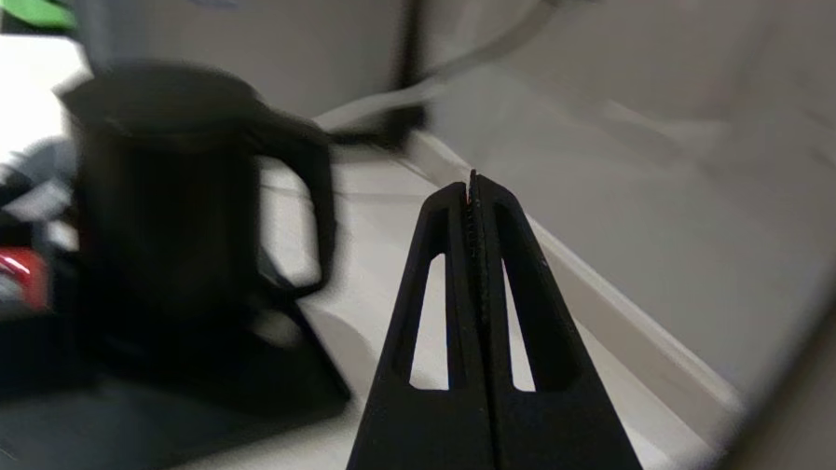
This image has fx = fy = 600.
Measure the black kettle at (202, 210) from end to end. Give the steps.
Actual size ≈ 18.9 cm
Endpoints: (191, 66), (213, 349)
Size in the image = √((213 − 191)² + (349 − 66)²) = 284 px
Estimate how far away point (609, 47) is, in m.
0.53
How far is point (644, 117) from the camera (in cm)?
50.5
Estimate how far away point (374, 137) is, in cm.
80.7
